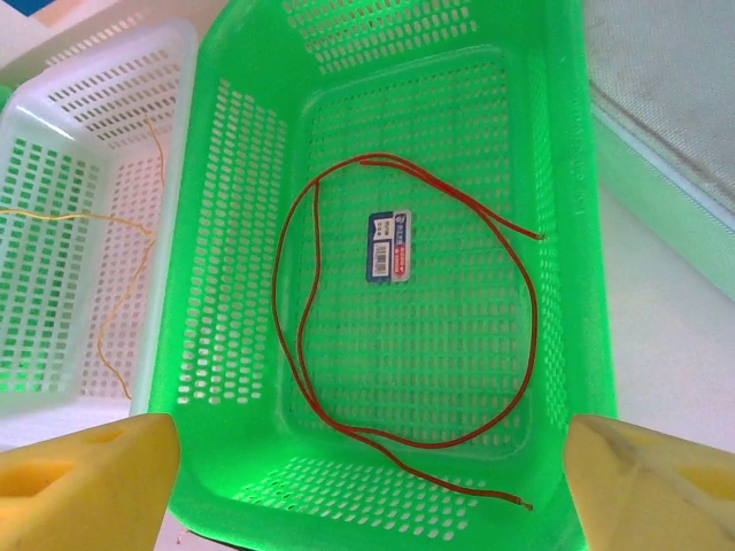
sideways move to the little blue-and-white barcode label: Right 14 mm.
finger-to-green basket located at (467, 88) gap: 311 mm.
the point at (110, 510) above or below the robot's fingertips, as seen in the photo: Below.
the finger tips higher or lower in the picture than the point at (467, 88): Lower.
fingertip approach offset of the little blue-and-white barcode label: 252 mm.
